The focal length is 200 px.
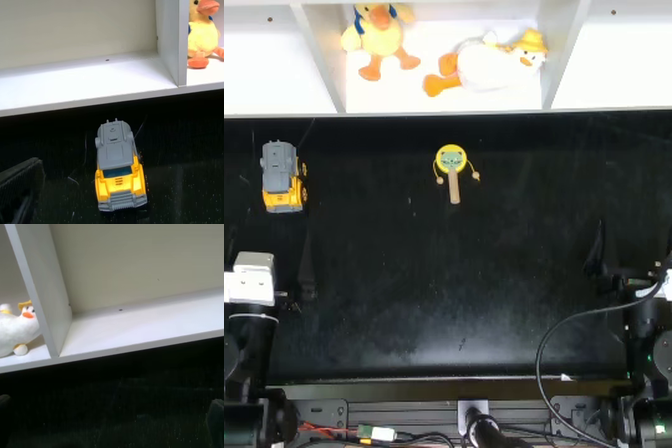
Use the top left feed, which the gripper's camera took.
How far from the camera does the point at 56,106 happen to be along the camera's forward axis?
31.0 centimetres

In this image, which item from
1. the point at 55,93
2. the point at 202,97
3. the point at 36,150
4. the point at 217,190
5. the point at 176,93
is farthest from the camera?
the point at 202,97

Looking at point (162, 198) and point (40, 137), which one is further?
point (40, 137)

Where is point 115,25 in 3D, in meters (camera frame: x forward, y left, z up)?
(0.437, -0.010, 0.187)

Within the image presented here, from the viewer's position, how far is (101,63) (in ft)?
1.389

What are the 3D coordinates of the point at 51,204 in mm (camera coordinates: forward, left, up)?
(272, 79, -122)

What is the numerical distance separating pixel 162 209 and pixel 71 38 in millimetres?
381

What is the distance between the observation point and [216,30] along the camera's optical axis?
0.330 meters

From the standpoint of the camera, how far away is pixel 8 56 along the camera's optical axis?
47.7cm

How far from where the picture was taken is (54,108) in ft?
1.021

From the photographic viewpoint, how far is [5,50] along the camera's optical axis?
1.537ft

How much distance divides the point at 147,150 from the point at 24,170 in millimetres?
258

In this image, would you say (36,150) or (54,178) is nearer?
(54,178)

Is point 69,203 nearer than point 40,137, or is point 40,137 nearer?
point 69,203

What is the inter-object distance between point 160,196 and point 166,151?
0.266 ft

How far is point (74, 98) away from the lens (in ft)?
1.015

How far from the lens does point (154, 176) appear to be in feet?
0.918

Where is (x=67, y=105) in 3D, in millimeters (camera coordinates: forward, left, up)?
(309, 65, 10)

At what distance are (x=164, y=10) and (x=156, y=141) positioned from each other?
0.709 ft

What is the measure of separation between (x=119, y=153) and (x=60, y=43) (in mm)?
323

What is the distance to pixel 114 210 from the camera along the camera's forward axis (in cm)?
22.4

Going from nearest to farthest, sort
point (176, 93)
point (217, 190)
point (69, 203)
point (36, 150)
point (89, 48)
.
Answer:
point (217, 190)
point (69, 203)
point (176, 93)
point (36, 150)
point (89, 48)
